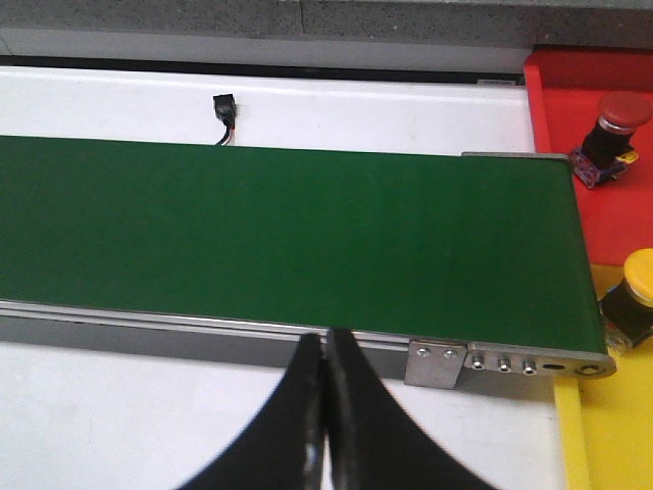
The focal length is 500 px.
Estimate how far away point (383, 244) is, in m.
0.335
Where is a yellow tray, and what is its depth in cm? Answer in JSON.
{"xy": [604, 413], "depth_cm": 32.6}
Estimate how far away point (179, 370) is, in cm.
36.7
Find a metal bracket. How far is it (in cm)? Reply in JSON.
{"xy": [434, 364], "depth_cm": 31.2}
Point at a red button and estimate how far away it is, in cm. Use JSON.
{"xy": [624, 109], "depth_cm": 38.1}
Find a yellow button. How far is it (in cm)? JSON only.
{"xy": [638, 267], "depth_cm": 30.4}
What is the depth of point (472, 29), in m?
0.468
